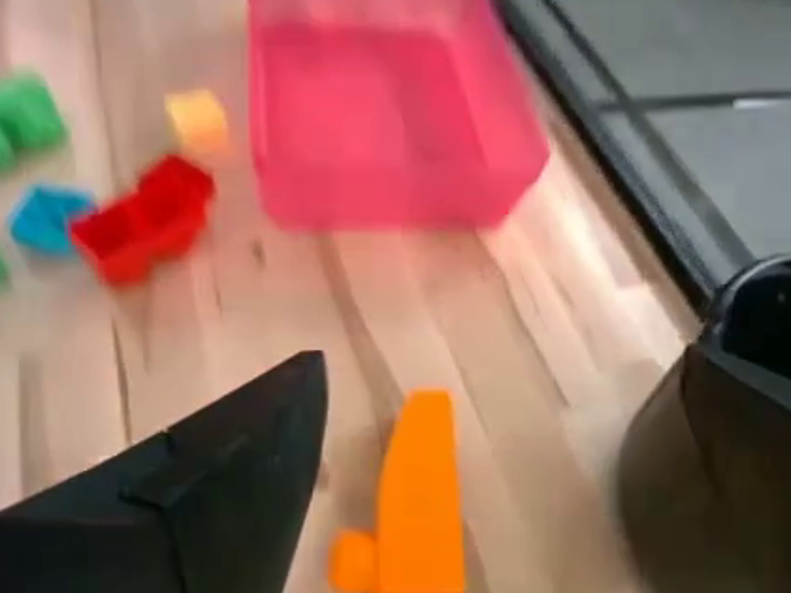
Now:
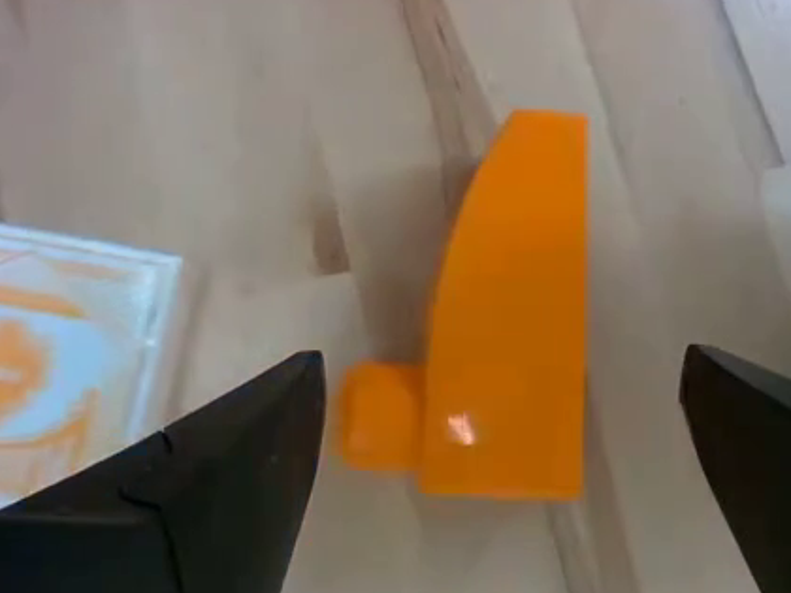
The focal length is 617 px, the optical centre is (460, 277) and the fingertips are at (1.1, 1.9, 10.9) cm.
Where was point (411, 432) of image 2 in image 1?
[372, 565]
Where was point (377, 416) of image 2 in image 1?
[353, 562]
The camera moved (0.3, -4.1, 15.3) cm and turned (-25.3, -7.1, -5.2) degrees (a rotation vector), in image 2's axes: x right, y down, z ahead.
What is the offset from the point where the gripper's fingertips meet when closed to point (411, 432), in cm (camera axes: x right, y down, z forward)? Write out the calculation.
Match in image 1: (372, 565)
Lens distortion: small
Without the rotation = (372, 565) rotated by (25.3, 7.1, 5.2) degrees = (443, 268)
Parallax in y = 268 - 432 = -164 px
Pixels from centre = 268 - 277 = -9 px
Depth = (focal length · move down - pixels from centre · move ahead) / parallax = (617 · (-4.1) - (-9) · 15.3) / (-164) = (-2529.7 - (-137.7)) / (-164) = -2392 / (-164) = 14.6 cm
Right of the camera = (x - centre x) · depth / focal length = (411 - 460) · 14.6 / 617 = -1.2 cm
Down from the camera = (y - centre y) · depth / focal length = (432 - 277) · 14.6 / 617 = 3.7 cm
From the fingertips = (right, down, depth) - fingertips = (-1.2, 3.7, 14.6) - (1.1, 1.9, 10.9) = (-2.3, 1.8, 3.7) cm
Between the fingers? no
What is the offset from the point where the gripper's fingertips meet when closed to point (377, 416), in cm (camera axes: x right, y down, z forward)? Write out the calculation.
Match in image 1: (353, 562)
Lens distortion: small
Without the rotation = (353, 562) rotated by (25.3, 7.1, 5.2) degrees = (427, 264)
Parallax in y = 264 - 416 = -152 px
Pixels from centre = 264 - 277 = -13 px
Depth = (focal length · move down - pixels from centre · move ahead) / parallax = (617 · (-4.1) - (-13) · 15.3) / (-152) = (-2529.7 - (-198.9)) / (-152) = -2330.8 / (-152) = 15.3 cm
Right of the camera = (x - centre x) · depth / focal length = (377 - 460) · 15.3 / 617 = -2.1 cm
Down from the camera = (y - centre y) · depth / focal length = (416 - 277) · 15.3 / 617 = 3.4 cm
From the fingertips = (right, down, depth) - fingertips = (-2.1, 3.4, 15.3) - (1.1, 1.9, 10.9) = (-3.2, 1.5, 4.4) cm
Between the fingers? no
